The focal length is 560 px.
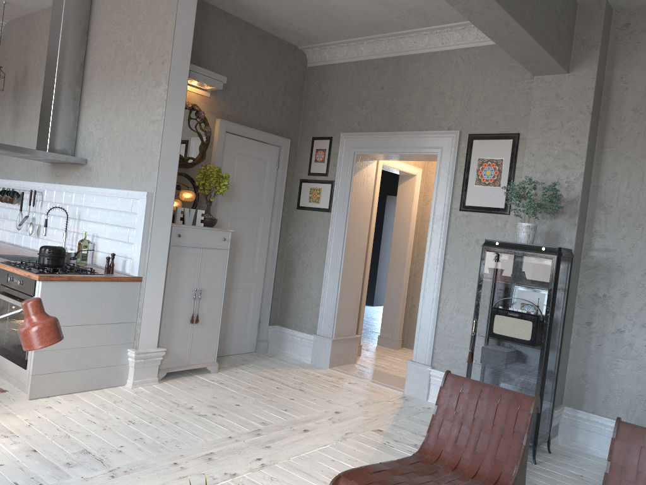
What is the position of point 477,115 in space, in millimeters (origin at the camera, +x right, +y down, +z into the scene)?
(1133, -1096, 4844)

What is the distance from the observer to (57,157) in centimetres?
481

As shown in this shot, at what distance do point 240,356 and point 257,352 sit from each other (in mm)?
255

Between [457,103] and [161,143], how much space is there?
254 centimetres

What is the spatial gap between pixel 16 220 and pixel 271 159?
2699mm

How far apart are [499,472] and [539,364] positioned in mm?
1306

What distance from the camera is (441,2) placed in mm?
4463

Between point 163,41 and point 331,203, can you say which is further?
point 331,203

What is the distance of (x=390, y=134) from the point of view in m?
5.37

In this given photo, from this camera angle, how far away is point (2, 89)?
569 centimetres

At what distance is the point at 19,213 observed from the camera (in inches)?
216

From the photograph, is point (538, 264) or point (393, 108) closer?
point (538, 264)

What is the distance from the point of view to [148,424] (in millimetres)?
3624

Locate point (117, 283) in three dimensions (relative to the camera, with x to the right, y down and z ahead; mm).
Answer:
(-1732, 306, 4206)

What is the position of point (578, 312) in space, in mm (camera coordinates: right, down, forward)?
(1754, 528, 4230)

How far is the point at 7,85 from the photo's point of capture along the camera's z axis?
6.22 m

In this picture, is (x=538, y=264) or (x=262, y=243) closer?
(x=538, y=264)

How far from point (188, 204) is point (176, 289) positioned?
0.89 m

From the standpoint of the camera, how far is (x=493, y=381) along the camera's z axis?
3970 millimetres

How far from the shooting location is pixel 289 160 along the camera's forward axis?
6.07 metres

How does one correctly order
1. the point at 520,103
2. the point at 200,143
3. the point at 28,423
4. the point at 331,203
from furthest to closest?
the point at 331,203 > the point at 200,143 > the point at 520,103 > the point at 28,423

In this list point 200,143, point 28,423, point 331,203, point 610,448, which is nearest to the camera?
point 610,448

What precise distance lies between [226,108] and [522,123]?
271 cm
